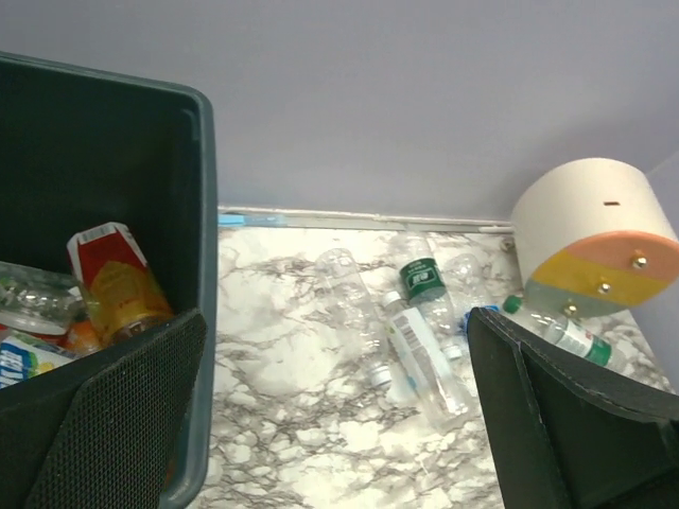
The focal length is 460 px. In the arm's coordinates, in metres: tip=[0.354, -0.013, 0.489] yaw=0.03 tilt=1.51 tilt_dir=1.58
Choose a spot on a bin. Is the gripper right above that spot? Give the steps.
Bin: pixel (54, 148)
Where the gripper would land: below the picture
Error right in the picture ≈ -0.192 m
Error up in the picture ≈ 0.237 m
Picture right, in the arm's axes = (cos(yaw), sin(yaw)) = (cos(0.03), sin(0.03)) = (1.000, 0.030)
Picture up, in the arm's axes = (-sin(yaw), cos(yaw)) = (-0.030, 1.000)
Move = error right × picture right + error up × picture up = -0.192 × (1.000, 0.030) + 0.237 × (-0.030, 1.000) = (-0.199, 0.231) m
Target = tip + move = (0.354, -0.013) + (-0.199, 0.231) = (0.155, 0.218) m
Distance to move = √((-0.199)² + 0.231²) = 0.305 m
Lined up (within 0.02 m)? 0.305 ≥ 0.02, so no
